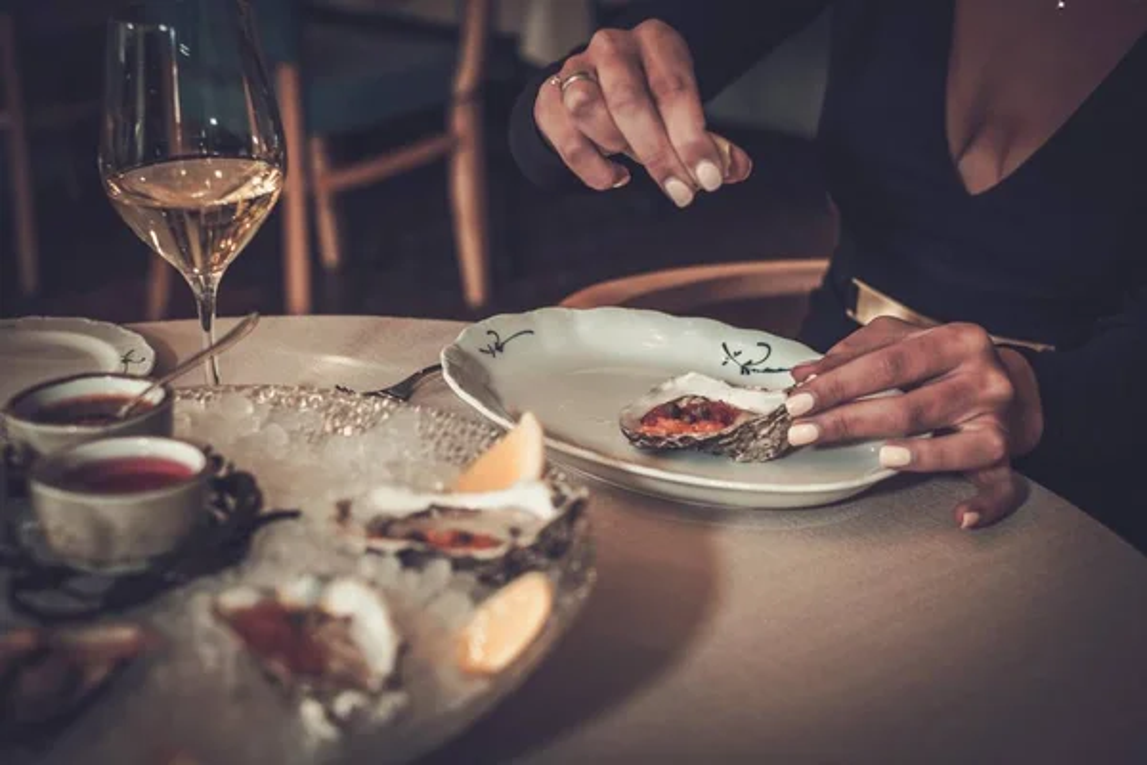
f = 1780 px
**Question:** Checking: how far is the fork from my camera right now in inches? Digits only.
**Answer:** 37.4

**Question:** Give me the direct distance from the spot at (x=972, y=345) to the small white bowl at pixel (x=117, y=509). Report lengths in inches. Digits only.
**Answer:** 17.2

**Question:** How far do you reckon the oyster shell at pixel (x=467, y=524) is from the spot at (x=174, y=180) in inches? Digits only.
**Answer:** 11.1

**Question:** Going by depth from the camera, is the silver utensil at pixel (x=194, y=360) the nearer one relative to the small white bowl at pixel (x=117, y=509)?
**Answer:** nope

